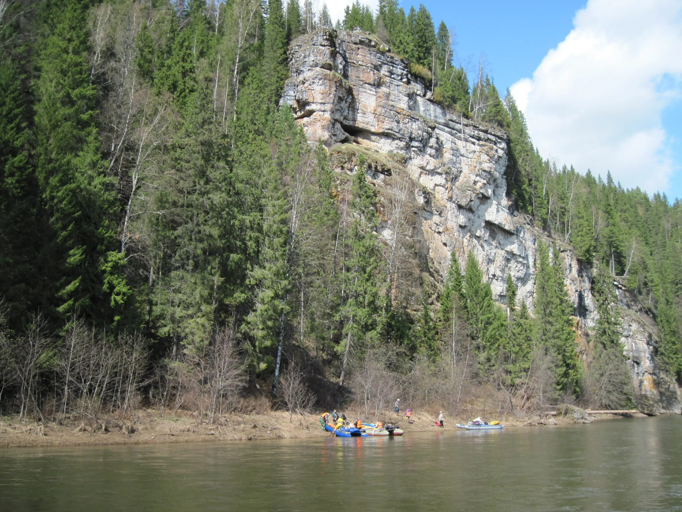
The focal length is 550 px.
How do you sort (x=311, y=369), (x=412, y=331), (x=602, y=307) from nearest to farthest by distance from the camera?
(x=311, y=369) → (x=412, y=331) → (x=602, y=307)

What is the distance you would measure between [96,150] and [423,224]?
3936cm

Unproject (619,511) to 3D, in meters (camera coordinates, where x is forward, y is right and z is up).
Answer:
(14.19, 7.14, -6.54)

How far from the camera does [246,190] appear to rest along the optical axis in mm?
38625

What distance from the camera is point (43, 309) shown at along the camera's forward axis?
2808 cm

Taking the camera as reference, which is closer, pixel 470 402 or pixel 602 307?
pixel 470 402

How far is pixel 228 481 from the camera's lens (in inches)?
682

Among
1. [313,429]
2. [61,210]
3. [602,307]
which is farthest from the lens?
[602,307]

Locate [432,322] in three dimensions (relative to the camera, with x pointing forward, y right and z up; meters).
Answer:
(53.81, 8.91, -6.42)

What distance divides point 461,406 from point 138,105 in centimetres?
3703

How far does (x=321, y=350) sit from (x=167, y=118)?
72.0 ft

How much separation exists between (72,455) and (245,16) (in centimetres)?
5856

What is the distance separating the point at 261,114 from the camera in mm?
55125

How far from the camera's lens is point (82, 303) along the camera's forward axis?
95.5 ft

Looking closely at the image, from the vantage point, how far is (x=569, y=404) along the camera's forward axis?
61844mm

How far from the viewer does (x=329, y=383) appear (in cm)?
4222

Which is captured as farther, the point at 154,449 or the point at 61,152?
the point at 61,152

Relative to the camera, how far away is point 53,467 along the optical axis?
19.1 metres

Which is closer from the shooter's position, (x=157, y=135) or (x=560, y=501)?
(x=560, y=501)

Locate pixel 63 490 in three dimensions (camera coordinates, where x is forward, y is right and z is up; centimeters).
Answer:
(1544, -774, -653)

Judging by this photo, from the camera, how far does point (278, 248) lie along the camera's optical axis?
37.3 m

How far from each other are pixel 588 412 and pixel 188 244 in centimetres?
5143

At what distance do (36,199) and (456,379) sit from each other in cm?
3682
